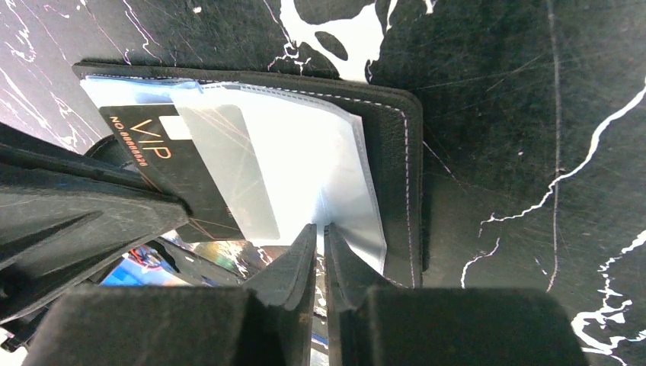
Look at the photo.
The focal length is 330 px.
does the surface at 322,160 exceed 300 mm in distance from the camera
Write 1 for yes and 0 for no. 0
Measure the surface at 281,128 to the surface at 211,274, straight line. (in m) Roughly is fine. 0.31 m
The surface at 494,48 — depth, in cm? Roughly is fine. 7 cm
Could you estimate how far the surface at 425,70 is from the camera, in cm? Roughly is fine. 8 cm
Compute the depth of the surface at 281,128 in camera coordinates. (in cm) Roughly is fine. 11 cm
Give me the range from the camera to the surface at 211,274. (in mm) 372 mm
